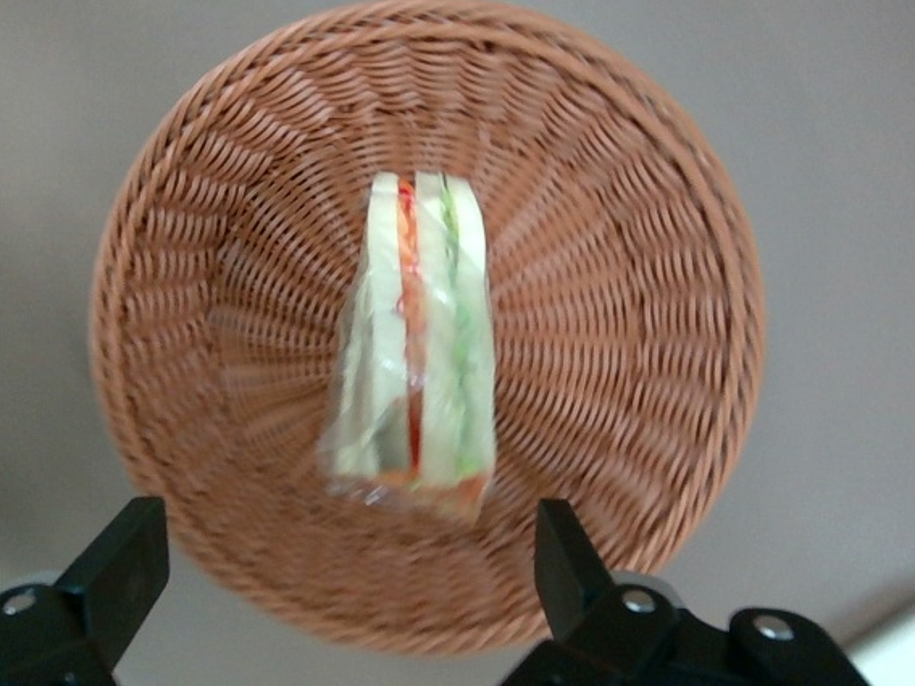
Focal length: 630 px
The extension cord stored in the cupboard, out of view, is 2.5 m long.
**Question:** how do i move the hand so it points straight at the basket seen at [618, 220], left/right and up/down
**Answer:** right: 0.116 meters, up: 0.070 meters

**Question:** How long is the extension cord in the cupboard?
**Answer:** 2.5 m

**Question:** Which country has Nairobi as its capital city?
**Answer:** Kenya

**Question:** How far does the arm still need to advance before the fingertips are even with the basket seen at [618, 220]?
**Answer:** ~0.147 meters

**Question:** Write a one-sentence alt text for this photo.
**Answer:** A wrapped sandwich lies in a round wicker basket, seen from above between two black gripper fingers.

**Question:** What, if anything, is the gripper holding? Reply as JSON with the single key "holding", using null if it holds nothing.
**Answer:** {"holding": null}

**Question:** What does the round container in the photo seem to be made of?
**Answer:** Woven wicker

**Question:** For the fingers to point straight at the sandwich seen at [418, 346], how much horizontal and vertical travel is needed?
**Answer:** right: 0.018 meters, up: 0.028 meters

